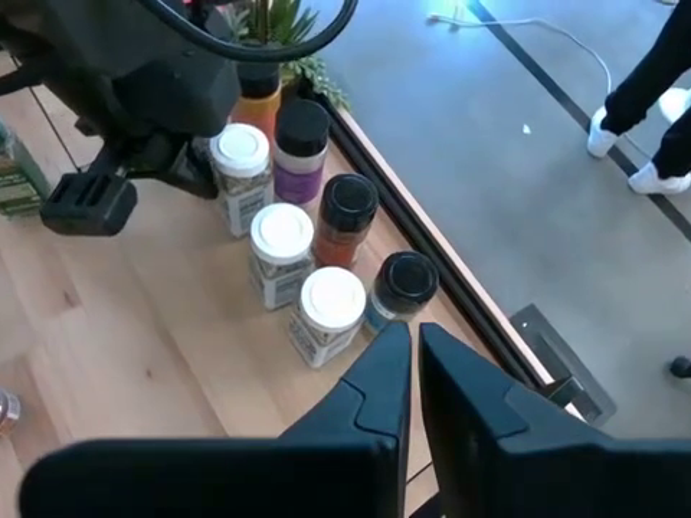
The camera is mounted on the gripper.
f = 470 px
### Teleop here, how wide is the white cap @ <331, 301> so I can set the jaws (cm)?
4.6

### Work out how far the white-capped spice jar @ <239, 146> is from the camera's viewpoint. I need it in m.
0.360

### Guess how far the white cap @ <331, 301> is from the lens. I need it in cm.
31.9

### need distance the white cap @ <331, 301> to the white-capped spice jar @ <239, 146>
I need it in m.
0.145

